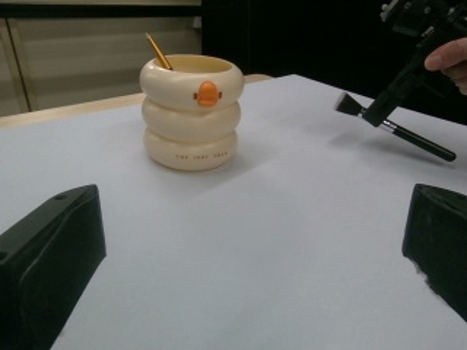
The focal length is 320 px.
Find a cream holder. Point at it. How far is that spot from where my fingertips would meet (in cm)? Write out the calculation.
Where the fingertips would meet: at (249, 193), depth ≈ 11.2 cm
Cream holder: at (193, 113), depth ≈ 28.9 cm
Forward = object depth − fingertip depth = 28.9 − 11.2 = 17.7 cm
Right of the fingertips ≈ -3.5 cm
Down from the fingertips ≈ -6.3 cm
Total distance = √(forward² + right² + down²) = √(17.7² + (-3.5)² + (-6.3)²) = 19.1 cm
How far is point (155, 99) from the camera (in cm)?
29.1
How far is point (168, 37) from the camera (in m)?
1.689
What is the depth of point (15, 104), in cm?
135.3
